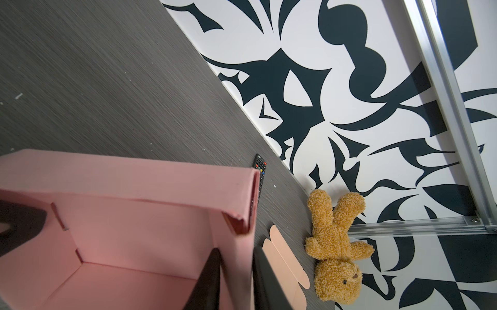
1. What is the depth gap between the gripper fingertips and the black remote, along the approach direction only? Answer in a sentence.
I'd say 38.1 cm.
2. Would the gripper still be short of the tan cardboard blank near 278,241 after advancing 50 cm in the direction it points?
No
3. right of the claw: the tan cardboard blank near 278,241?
Yes
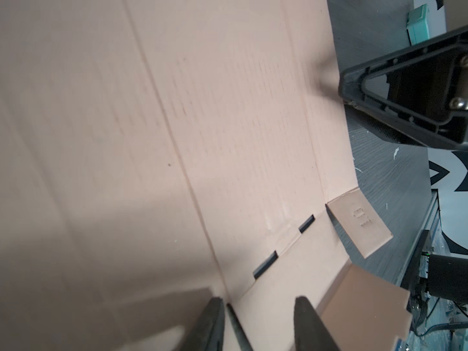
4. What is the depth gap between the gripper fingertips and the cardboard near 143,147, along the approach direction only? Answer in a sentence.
I'd say 1.3 cm.
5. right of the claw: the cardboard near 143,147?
No
